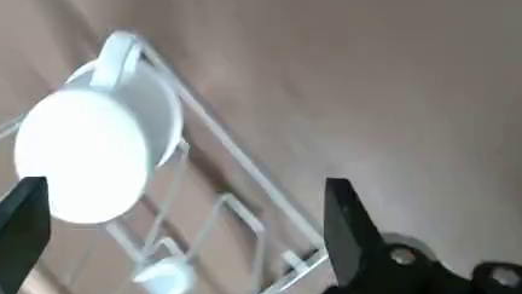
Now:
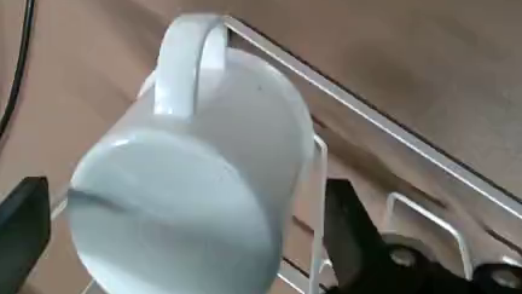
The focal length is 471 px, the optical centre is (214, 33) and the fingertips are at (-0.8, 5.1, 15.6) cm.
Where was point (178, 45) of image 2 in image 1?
[115, 46]
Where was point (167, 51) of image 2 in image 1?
[107, 48]
